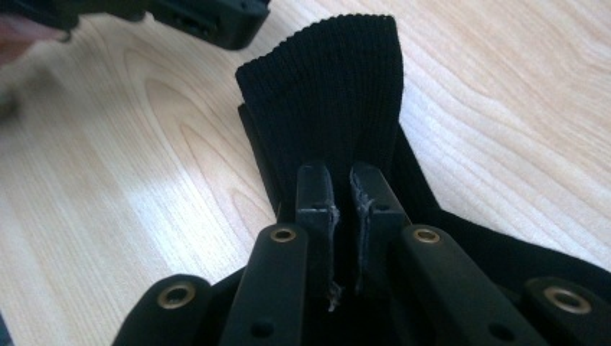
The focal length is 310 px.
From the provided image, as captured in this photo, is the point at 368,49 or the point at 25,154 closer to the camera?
the point at 368,49

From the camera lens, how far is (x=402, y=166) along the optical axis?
0.143 meters

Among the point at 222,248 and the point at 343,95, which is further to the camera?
the point at 222,248

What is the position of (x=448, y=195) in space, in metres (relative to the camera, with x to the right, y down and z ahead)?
(0.067, 0.011, 0.146)

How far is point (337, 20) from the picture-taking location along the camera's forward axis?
0.392 ft

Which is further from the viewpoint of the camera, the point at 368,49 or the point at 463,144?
the point at 463,144

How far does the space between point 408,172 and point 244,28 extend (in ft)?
0.301

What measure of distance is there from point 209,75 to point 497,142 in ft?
0.514

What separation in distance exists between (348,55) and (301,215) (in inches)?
2.78

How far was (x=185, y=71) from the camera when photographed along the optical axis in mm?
182

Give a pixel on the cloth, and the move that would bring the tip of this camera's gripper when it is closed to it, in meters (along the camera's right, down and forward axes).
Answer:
[324,87], offset (-0.001, -0.039, 0.007)

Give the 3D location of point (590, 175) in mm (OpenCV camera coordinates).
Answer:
(131, 1, 143)

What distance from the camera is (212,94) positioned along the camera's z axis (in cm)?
17.6

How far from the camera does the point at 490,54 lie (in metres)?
0.165

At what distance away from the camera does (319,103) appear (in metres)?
0.120

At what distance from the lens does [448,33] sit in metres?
0.171

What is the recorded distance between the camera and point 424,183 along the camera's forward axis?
14.1 cm

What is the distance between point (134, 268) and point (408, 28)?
0.192 metres
